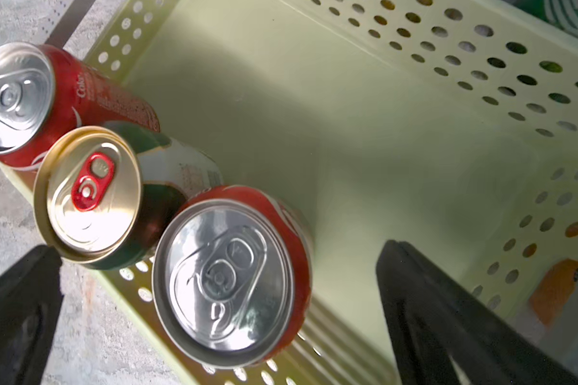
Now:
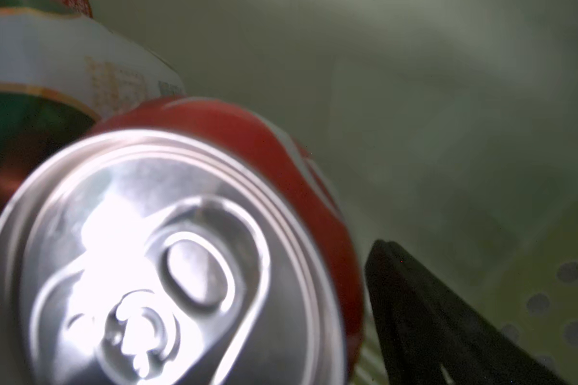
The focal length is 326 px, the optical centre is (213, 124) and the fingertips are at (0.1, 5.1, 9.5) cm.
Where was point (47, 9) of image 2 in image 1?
[164, 144]
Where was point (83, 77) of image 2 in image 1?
[179, 174]
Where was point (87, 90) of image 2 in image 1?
[181, 180]
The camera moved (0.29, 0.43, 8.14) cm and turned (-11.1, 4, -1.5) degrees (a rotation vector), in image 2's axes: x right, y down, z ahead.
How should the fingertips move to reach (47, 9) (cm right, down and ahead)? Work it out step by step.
In image 1: (164, 144)
Lens distortion: small
With the camera's turn undone = (164, 144) rotated by (11.1, -4, 1.5) degrees = (140, 79)
Disparity in x = 140 − 47 = 93 px
Pixels from centre = 140 − 213 = -73 px
Depth = (focal length × move right − pixels from centre × move ahead) / disparity = (326 × 0.29 − (-73) × 8.14) / 93 = (94.54 − (-594.22)) / 93 = 688.76 / 93 = 7.4 cm
Right of the camera ≈ -3.8 cm
Down from the camera ≈ -2.4 cm
Offset = (right, down, depth) − fingertips = (-3.8, -2.4, 7.4) − (0.1, 5.1, 9.5) = (-3.9, -7.5, -2.1) cm
Is that point where the fingertips would close? no
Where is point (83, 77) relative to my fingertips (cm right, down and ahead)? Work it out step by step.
In image 1: (179, 174)
Lens distortion: small
With the camera's turn undone = (179, 174) rotated by (11.1, -4, 1.5) degrees = (156, 109)
Disparity in x = 156 − 83 = 73 px
Pixels from centre = 156 − 213 = -57 px
Depth = (focal length × move right − pixels from centre × move ahead) / disparity = (326 × 0.29 − (-57) × 8.14) / 73 = (94.54 − (-463.98)) / 73 = 558.52 / 73 = 7.7 cm
Right of the camera = (x − centre x) × depth / focal length = (83 − 213) × 7.7 / 326 = -3.1 cm
Down from the camera = (y − centre y) × depth / focal length = (77 − 124) × 7.7 / 326 = -1.1 cm
Offset = (right, down, depth) − fingertips = (-3.1, -1.1, 7.7) − (0.1, 5.1, 9.5) = (-3.2, -6.2, -1.8) cm
Is that point where the fingertips would close? no
